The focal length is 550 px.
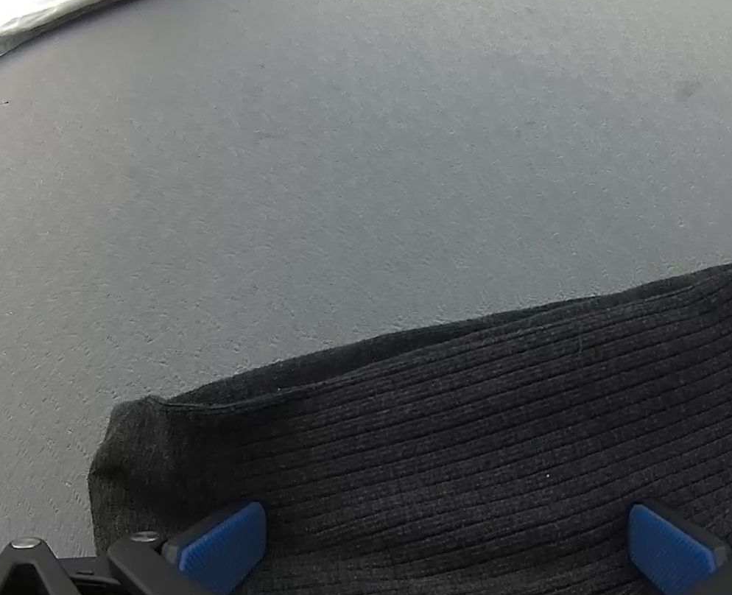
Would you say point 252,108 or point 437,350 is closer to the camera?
point 437,350

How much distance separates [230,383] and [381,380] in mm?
47

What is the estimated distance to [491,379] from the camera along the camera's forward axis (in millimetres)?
153

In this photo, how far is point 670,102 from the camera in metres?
0.239

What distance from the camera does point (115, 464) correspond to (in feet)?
0.478

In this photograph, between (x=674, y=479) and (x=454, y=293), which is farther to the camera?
(x=454, y=293)

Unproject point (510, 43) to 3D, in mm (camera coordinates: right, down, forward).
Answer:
(72, -140, 267)

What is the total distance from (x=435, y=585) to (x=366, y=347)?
0.251 ft

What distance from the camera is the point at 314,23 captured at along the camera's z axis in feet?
0.955

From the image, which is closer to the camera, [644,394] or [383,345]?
[644,394]

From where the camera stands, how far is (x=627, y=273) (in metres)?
0.193

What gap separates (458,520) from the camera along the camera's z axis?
0.137 metres

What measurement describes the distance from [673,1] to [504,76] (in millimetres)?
168

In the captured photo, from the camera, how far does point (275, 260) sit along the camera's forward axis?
21.1 centimetres

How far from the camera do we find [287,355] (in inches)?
7.53

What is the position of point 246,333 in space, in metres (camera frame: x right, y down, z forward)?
(-0.044, 0.012, 0.197)

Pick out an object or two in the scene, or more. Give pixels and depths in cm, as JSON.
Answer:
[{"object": "dark grey ribbed knit garment", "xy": [521, 426], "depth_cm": 14.6}, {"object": "grey table", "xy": [374, 146], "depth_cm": 23.5}]

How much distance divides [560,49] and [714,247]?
139 millimetres
